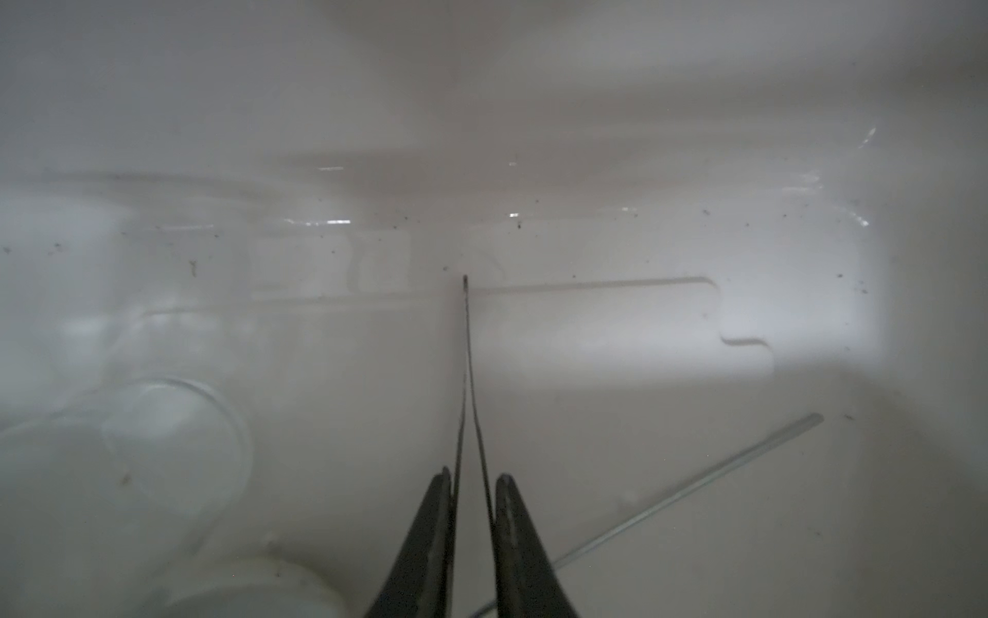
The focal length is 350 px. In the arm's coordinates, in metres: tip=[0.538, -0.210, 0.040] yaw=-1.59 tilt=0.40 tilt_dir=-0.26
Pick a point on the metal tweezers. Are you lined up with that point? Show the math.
Metal tweezers: at (466, 348)
Where the gripper would land: (467, 469)
Error right in the image ≈ -0.001 m
Error up in the image ≈ 0.036 m
Image right, in the arm's axes = (cos(yaw), sin(yaw)) = (cos(-1.59), sin(-1.59)) = (-0.019, -1.000)
Image up, in the arm's axes = (-sin(yaw), cos(yaw)) = (1.000, -0.019)
Move = error right × image right + error up × image up = -0.001 × (-0.019, -1.000) + 0.036 × (1.000, -0.019) = (0.036, 0.000) m
New position = tip + move = (0.538, -0.210) + (0.036, 0.000) = (0.574, -0.210) m
Distance to move = √(0.036² + 0.000²) = 0.036 m
Lined up (within 0.02 m)? 0.036 ≥ 0.02, so no
